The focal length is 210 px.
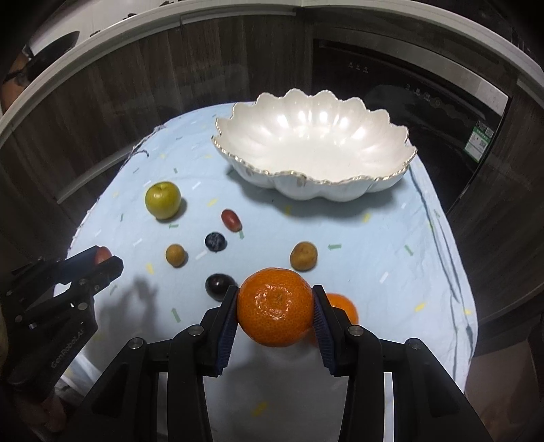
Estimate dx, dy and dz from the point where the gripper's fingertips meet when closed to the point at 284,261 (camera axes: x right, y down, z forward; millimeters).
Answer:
(9, -9, 78)

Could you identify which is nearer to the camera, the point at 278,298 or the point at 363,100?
the point at 278,298

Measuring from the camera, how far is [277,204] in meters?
0.252

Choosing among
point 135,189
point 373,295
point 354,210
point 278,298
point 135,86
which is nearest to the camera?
point 278,298

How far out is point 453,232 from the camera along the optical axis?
0.380 meters

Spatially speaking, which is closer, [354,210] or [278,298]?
[278,298]

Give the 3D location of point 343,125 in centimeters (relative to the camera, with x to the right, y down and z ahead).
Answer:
(12.4, -19.7, 32.7)

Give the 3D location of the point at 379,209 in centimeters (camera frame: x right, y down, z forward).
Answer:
(13.2, -3.1, 23.9)

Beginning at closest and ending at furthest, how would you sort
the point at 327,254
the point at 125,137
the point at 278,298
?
the point at 278,298
the point at 327,254
the point at 125,137

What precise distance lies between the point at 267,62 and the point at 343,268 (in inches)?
26.02

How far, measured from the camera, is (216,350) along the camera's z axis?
2.54 inches

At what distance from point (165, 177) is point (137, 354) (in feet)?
0.996

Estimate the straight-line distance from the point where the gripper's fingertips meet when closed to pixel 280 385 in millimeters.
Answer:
86

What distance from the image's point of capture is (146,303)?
7.09 inches

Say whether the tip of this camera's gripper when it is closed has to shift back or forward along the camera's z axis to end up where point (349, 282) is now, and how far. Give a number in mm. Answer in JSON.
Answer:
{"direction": "forward", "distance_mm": 62}

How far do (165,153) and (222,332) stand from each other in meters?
0.374

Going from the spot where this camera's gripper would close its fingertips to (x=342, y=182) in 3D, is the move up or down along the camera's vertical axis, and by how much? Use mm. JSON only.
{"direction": "up", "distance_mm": 83}

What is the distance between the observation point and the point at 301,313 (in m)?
0.092

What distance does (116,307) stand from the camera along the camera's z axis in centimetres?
17.5

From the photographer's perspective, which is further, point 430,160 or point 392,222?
point 430,160

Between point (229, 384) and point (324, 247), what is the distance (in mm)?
163

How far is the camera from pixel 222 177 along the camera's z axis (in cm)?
28.7

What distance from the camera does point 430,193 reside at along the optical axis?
9.89 inches

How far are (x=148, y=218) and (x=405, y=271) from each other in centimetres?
32.4

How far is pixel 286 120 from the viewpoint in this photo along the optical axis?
0.346 metres

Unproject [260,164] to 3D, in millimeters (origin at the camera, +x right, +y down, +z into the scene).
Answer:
(-19, -100, 288)

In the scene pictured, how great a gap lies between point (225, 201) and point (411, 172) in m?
0.291
